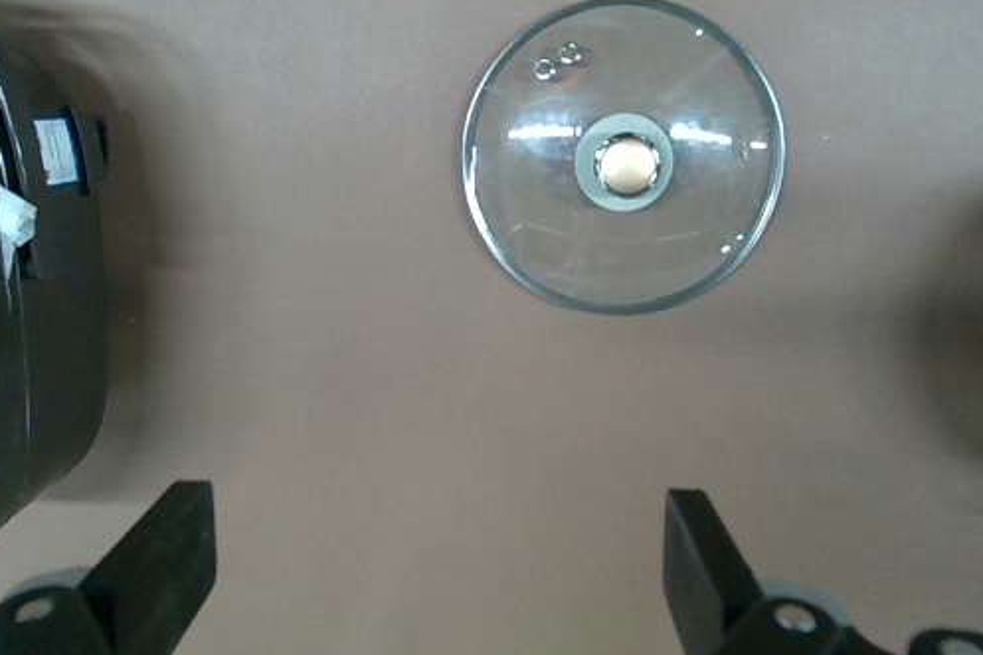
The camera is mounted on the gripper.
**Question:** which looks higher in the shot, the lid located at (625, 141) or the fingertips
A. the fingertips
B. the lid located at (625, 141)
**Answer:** B

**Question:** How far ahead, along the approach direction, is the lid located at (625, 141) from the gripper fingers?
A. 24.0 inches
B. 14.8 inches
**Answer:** B

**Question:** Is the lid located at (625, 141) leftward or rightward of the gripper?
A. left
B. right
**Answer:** B

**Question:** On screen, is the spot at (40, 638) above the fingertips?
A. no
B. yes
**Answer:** A

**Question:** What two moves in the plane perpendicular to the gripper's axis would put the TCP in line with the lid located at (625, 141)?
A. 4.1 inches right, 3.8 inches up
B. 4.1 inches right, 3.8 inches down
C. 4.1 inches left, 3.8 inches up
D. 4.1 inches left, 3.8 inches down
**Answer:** A

